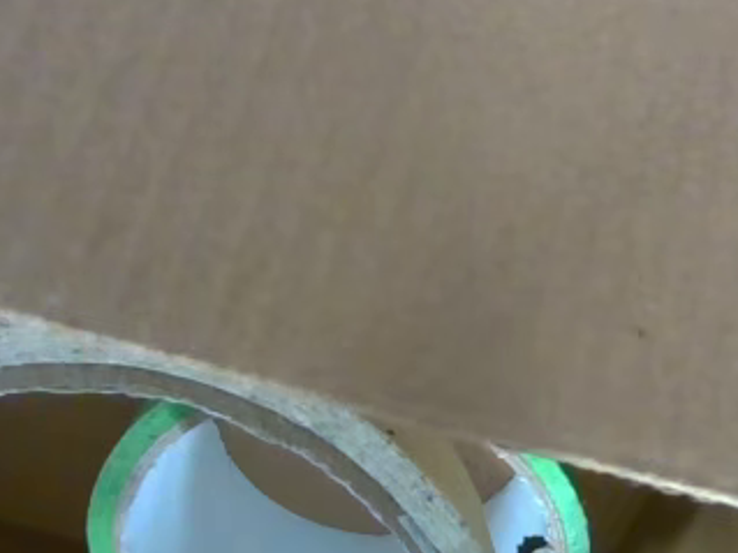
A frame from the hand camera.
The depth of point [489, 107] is 2.6 in.
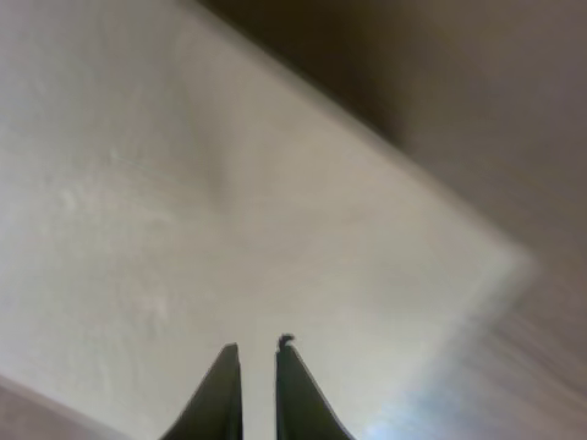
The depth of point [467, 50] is 8.6 in.
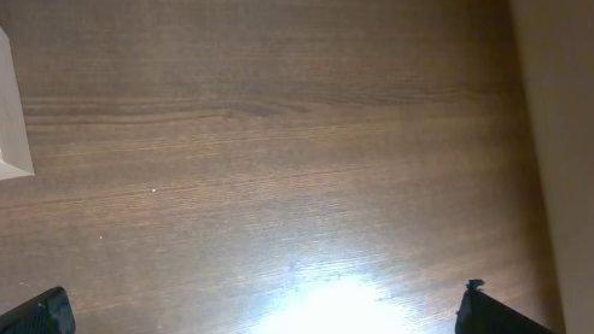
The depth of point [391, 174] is 20.2 in.
